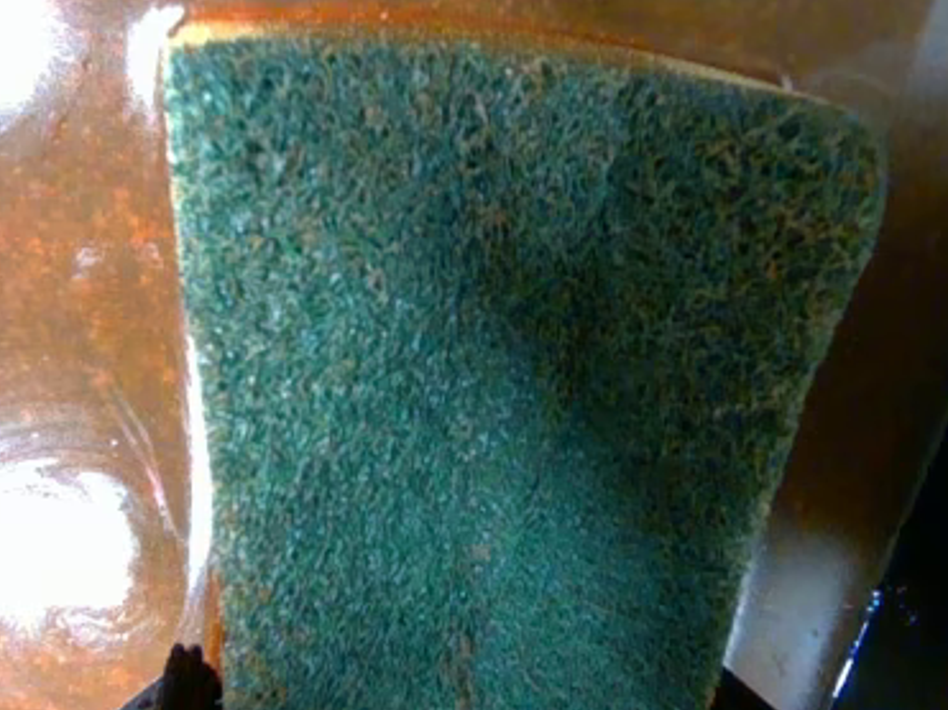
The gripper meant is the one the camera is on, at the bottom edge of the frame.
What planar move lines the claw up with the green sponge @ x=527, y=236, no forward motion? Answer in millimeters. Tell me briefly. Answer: Shift 7 mm right and 56 mm up.
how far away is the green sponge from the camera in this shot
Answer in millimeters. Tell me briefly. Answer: That's 67 mm.
